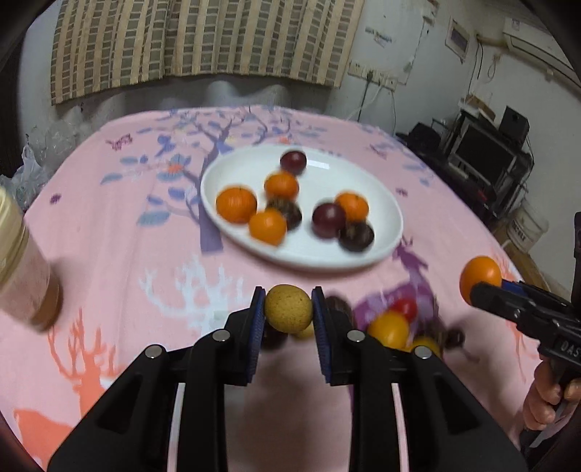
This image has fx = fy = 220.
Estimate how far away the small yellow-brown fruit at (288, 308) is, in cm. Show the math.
Actual size ≈ 2.6 cm
Edge pixels: (288, 284), (288, 334)
Apparent size = 334 − 284 = 50 px
Depth = focal length × actual size ÷ apparent size = 220 × 2.6 ÷ 50 = 11.4 cm
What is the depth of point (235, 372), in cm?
6.5
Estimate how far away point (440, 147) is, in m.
1.189
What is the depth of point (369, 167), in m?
0.437
